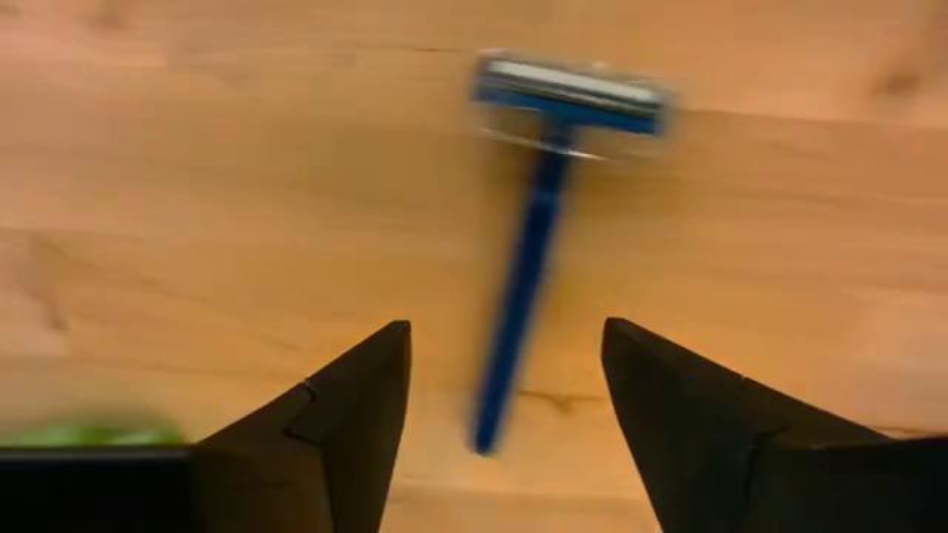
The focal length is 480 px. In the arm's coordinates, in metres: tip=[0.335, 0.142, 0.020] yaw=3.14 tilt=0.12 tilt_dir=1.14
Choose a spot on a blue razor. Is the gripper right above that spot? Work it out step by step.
Blue razor: pixel (535, 267)
Spot straight below the gripper: (517, 293)
Gap right in the picture ≈ 0.005 m
Gap up in the picture ≈ 0.008 m
Picture right, in the arm's axes = (cos(yaw), sin(yaw)) = (cos(3.14), sin(3.14)) = (-1.000, 0.002)
Picture up, in the arm's axes = (-sin(yaw), cos(yaw)) = (-0.002, -1.000)
Move = gap right · picture right + gap up · picture up = 0.005 · (-1.000, 0.002) + 0.008 · (-0.002, -1.000) = (-0.005, -0.008) m
New position = tip + move = (0.335, 0.142) + (-0.005, -0.008) = (0.330, 0.134) m
Distance to move = √((-0.005)² + (-0.008)²) = 0.009 m
Lined up (within 0.02 m)? 0.009 < 0.02, so yes
